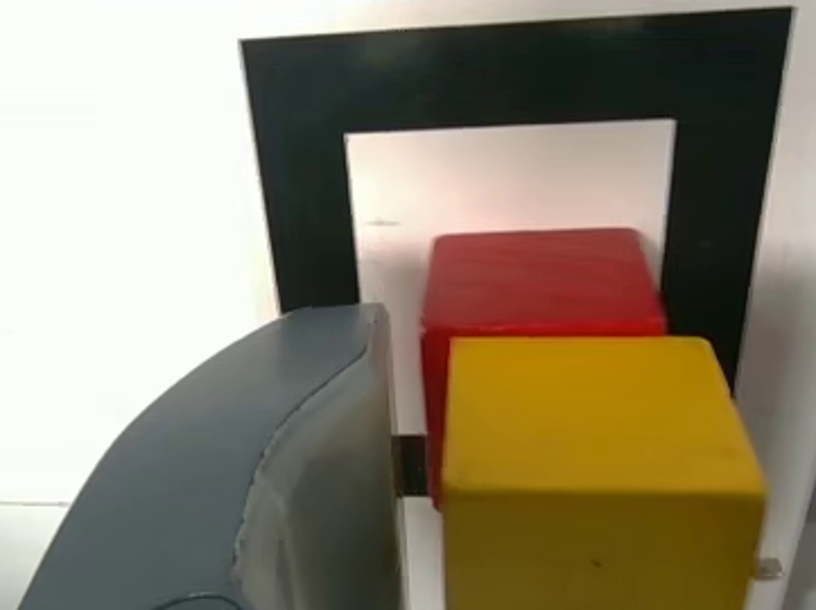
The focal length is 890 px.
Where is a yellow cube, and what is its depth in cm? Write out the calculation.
Pixel: (602, 475)
Endpoints: (444, 500), (762, 500)
Size in pixels = 762 - 444 = 318 px
True size ≈ 3.9 cm
Distance = focal length * true size / size in pixels = 890 * 3.9 / 318 = 10.9 cm
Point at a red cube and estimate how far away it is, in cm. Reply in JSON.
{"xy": [523, 281], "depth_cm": 15.7}
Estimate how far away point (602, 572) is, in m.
0.12
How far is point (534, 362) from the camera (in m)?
0.13
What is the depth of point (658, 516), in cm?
11.1
